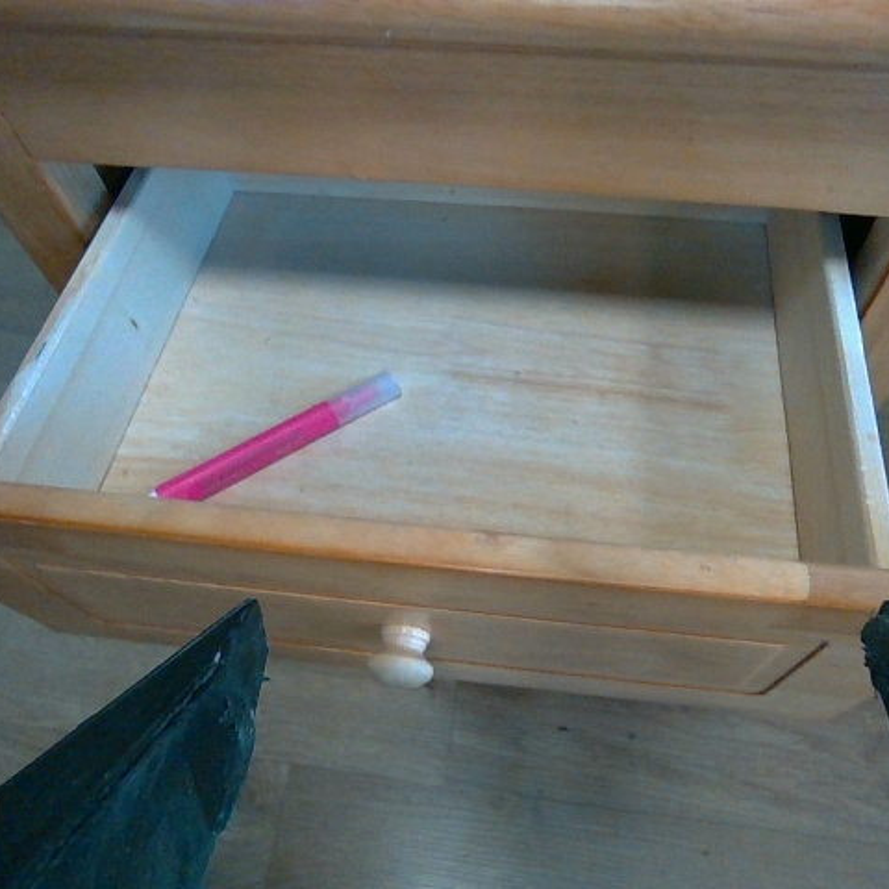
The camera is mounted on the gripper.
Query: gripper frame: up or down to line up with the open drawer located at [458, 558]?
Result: down
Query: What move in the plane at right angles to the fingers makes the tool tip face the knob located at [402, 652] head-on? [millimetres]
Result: left 41 and down 127
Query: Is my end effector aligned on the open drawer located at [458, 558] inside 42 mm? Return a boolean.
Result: False
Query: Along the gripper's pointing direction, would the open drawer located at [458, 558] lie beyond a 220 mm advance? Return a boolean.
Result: False
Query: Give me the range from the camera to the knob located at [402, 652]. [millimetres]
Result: 268
